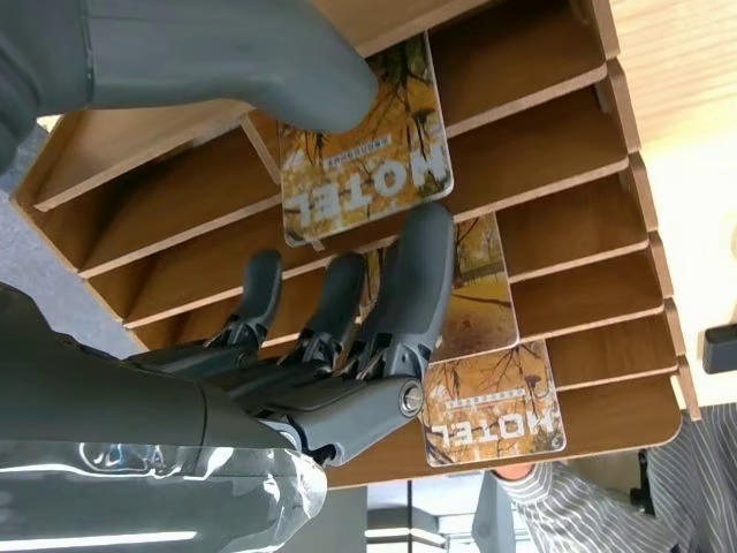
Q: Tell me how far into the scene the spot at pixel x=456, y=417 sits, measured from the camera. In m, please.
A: Roughly 0.186m
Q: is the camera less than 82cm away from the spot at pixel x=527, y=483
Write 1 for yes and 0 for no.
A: 1
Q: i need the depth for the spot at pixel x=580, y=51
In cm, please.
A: Roughly 12.4cm
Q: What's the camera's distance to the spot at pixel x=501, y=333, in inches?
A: Roughly 5.9in
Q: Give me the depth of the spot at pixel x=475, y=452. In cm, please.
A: Roughly 18.1cm
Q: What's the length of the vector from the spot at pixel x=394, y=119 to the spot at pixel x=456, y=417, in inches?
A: Roughly 4.3in
